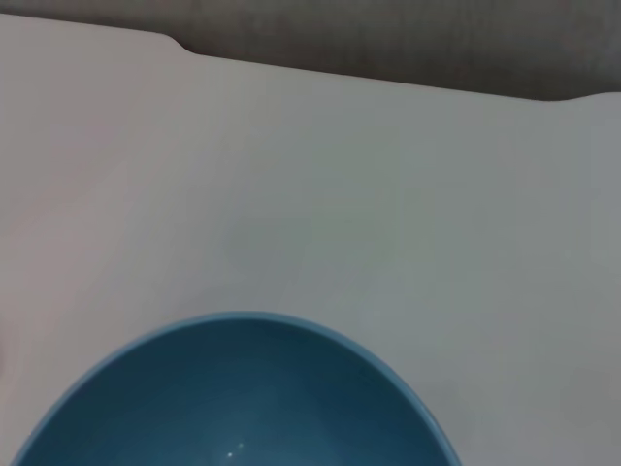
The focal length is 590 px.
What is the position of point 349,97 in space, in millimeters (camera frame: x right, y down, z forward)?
(27, -112, 480)

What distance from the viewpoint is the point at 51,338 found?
1.140 ft

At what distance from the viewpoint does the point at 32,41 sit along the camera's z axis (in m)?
0.592

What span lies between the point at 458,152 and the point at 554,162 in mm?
64

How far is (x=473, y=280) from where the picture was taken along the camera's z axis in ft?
1.130

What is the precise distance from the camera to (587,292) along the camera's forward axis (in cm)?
33.1

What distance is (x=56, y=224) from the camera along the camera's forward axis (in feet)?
1.354

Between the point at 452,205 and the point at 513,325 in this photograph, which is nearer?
the point at 513,325

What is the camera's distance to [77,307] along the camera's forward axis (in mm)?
362

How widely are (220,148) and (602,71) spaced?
306 mm

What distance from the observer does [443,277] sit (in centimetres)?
34.7

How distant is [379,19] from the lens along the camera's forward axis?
1.623 ft

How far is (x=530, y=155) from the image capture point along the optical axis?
411mm

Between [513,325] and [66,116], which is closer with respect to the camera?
[513,325]

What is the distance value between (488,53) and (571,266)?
0.220 m

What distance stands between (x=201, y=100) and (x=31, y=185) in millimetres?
149

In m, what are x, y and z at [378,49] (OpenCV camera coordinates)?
(0.054, -0.162, 0.517)

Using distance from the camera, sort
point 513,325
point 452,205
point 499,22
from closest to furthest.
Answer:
point 513,325 → point 452,205 → point 499,22

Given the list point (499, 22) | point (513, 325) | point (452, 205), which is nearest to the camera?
point (513, 325)

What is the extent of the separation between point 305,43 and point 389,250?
258 mm

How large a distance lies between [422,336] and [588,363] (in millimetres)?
83

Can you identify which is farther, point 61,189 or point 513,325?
point 61,189

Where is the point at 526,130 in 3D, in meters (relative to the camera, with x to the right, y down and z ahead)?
(0.152, -0.075, 0.430)
